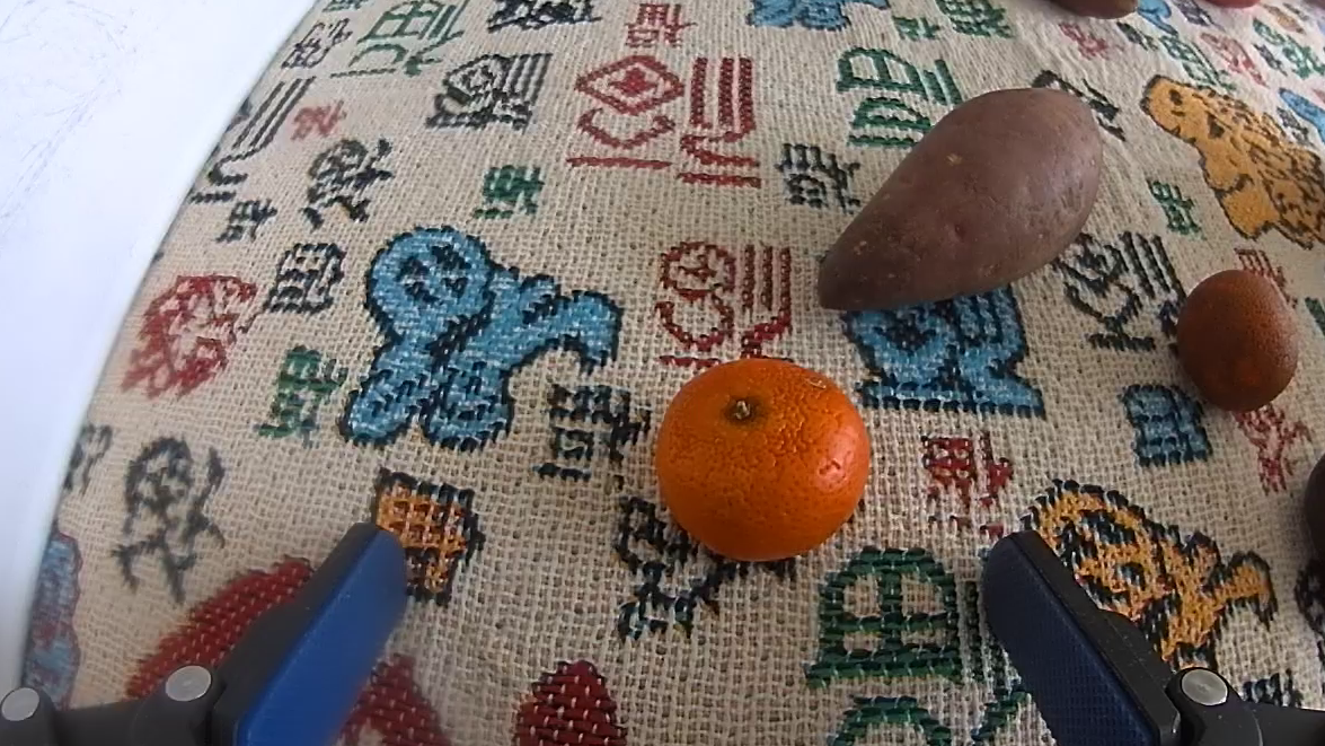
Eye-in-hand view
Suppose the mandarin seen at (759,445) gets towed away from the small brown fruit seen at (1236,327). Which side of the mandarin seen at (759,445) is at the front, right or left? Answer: left
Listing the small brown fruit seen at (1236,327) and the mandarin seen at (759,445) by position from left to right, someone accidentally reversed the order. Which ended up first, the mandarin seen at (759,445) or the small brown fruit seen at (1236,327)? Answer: the small brown fruit
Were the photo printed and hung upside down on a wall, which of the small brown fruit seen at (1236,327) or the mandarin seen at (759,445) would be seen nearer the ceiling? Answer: the mandarin
